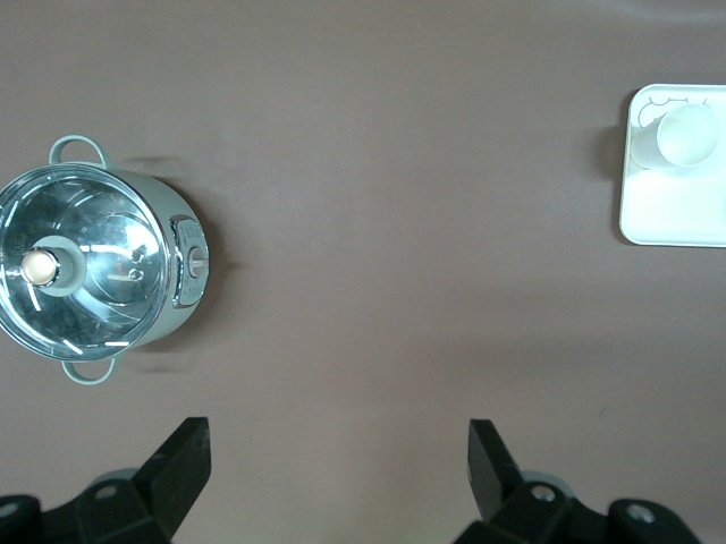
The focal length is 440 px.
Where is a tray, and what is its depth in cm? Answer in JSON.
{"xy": [669, 217], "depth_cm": 62.2}
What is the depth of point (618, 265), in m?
0.637
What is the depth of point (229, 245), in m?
0.657
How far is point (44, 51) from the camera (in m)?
0.642
